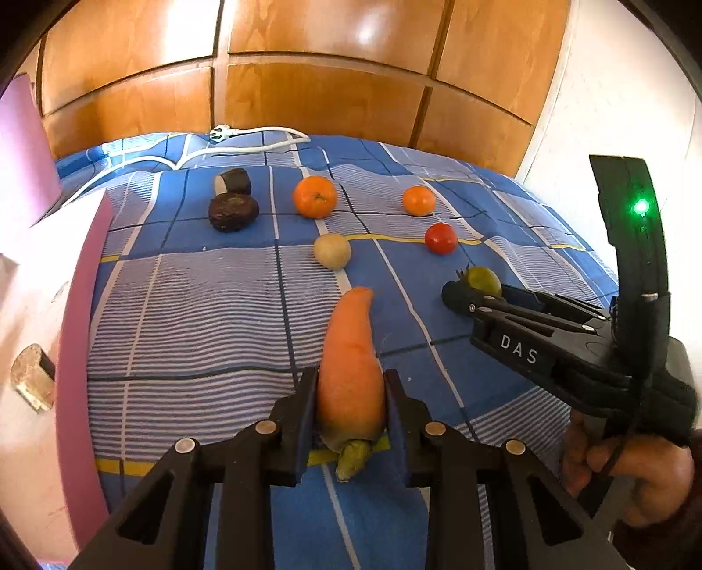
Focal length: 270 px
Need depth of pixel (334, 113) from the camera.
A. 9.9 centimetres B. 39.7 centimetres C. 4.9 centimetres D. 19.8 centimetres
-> B
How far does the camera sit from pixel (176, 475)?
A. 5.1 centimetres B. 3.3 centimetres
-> A
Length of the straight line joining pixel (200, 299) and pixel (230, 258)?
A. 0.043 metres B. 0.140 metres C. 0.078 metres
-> A
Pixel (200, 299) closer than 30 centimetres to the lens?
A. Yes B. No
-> A
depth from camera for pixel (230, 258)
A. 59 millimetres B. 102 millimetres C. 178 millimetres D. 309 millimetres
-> C
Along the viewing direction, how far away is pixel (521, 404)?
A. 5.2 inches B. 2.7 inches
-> A
